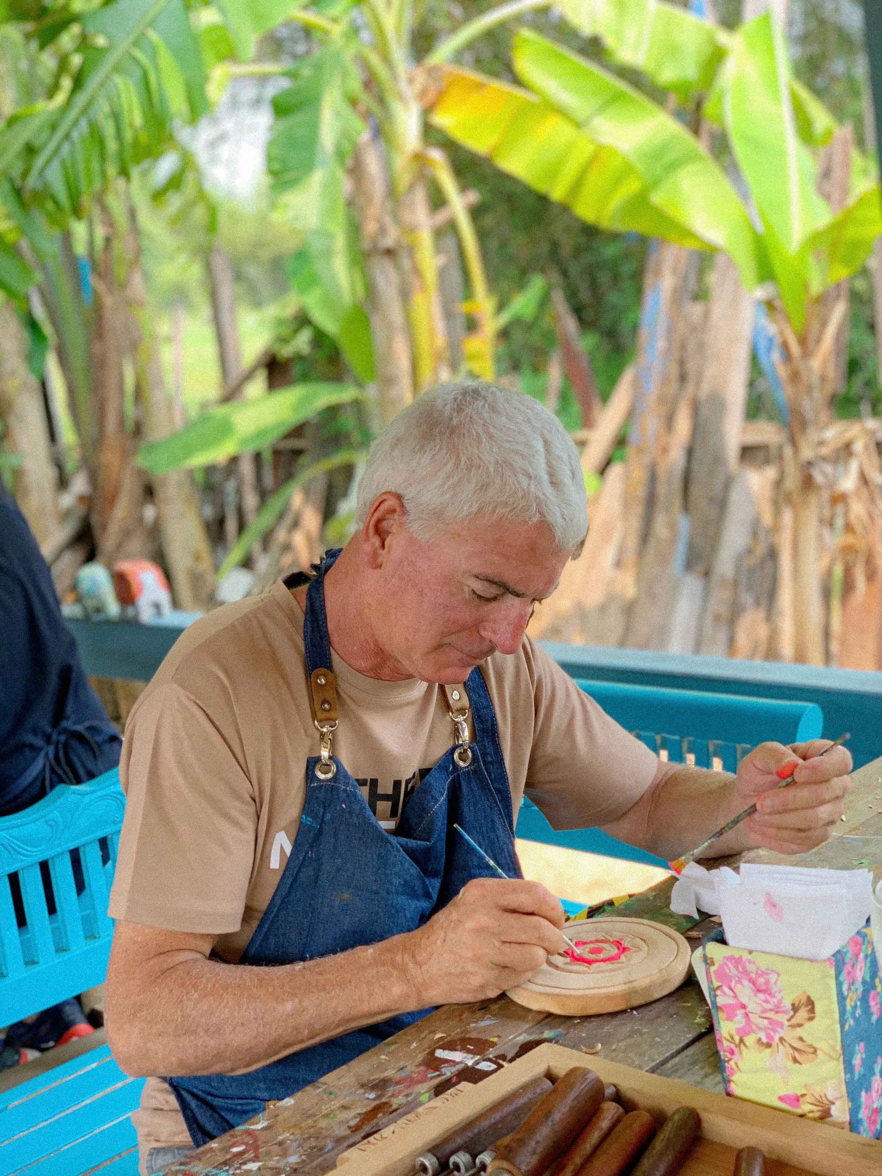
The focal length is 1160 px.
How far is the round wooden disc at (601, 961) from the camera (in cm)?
126.5
